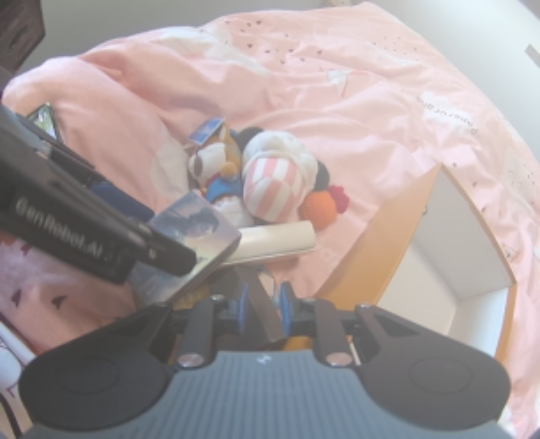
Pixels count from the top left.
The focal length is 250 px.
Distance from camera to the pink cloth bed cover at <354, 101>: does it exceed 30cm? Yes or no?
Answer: Yes
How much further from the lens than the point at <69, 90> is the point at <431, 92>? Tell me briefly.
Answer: by 29.0cm
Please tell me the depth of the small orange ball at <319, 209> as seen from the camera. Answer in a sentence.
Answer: The small orange ball at <319, 209> sits about 27.3cm away.
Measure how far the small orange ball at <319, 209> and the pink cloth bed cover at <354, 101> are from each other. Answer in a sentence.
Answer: I'd say 23.8cm.
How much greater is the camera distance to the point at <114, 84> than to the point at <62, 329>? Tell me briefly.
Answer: By about 8.3cm.
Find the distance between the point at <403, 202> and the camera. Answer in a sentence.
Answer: That's 24.2cm.
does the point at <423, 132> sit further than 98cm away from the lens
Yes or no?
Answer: No
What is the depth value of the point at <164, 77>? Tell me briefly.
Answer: Estimated at 25.0cm.
